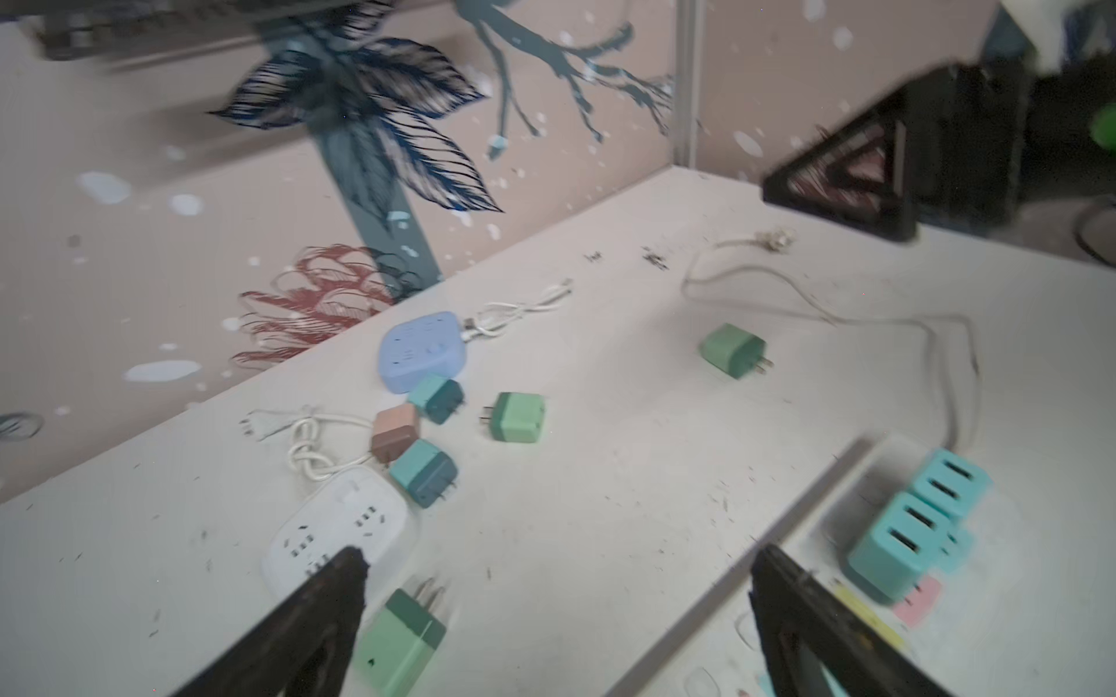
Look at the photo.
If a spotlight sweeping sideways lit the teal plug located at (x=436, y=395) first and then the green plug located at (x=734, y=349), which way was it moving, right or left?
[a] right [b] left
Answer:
[a]
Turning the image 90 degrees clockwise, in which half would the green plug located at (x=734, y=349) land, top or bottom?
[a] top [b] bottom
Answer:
[b]
